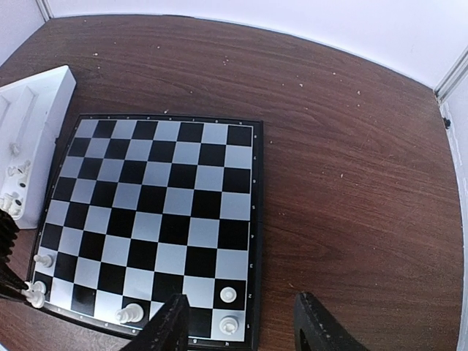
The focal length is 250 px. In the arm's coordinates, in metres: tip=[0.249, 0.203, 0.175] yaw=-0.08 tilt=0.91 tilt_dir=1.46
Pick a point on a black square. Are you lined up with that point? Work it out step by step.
Black square: pixel (200, 259)
Going straight down, the gripper lands at: (235, 301)
Offset right in the image ≈ -0.035 m
Offset up in the image ≈ 0.043 m
Image right, in the arm's axes = (cos(yaw), sin(yaw)) = (cos(-0.08), sin(-0.08)) = (0.997, -0.080)
Image up, in the arm's axes = (-sin(yaw), cos(yaw)) = (0.080, 0.997)
Move = offset right × image right + offset up × image up = -0.035 × (0.997, -0.080) + 0.043 × (0.080, 0.997) = (-0.031, 0.046) m
Goal = tip + move = (0.249, 0.203) + (-0.031, 0.046) = (0.218, 0.249) m
Distance to move = √((-0.031)² + 0.046²) = 0.055 m
Lined up (within 0.02 m)? 0.055 ≥ 0.02, so no
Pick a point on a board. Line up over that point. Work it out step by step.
Board: pixel (151, 219)
Going straight down, the gripper lands at: (235, 301)
Offset right in the image ≈ -0.091 m
Offset up in the image ≈ 0.085 m
Image right, in the arm's axes = (cos(yaw), sin(yaw)) = (cos(-0.08), sin(-0.08)) = (0.997, -0.080)
Image up, in the arm's axes = (-sin(yaw), cos(yaw)) = (0.080, 0.997)
Move = offset right × image right + offset up × image up = -0.091 × (0.997, -0.080) + 0.085 × (0.080, 0.997) = (-0.084, 0.092) m
Goal = tip + move = (0.249, 0.203) + (-0.084, 0.092) = (0.165, 0.295) m
Distance to move = √((-0.084)² + 0.092²) = 0.125 m
Lined up before the move (within 0.02 m)? 0.125 ≥ 0.02, so no
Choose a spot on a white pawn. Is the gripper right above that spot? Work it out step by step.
White pawn: pixel (132, 314)
Going straight down, the gripper lands at: (235, 301)
Offset right in the image ≈ -0.104 m
Offset up in the image ≈ -0.019 m
Image right, in the arm's axes = (cos(yaw), sin(yaw)) = (cos(-0.08), sin(-0.08)) = (0.997, -0.080)
Image up, in the arm's axes = (-sin(yaw), cos(yaw)) = (0.080, 0.997)
Move = offset right × image right + offset up × image up = -0.104 × (0.997, -0.080) + (-0.019) × (0.080, 0.997) = (-0.105, -0.011) m
Goal = tip + move = (0.249, 0.203) + (-0.105, -0.011) = (0.144, 0.192) m
Distance to move = √((-0.105)² + (-0.011)²) = 0.106 m
Lined up (within 0.02 m)? 0.106 ≥ 0.02, so no
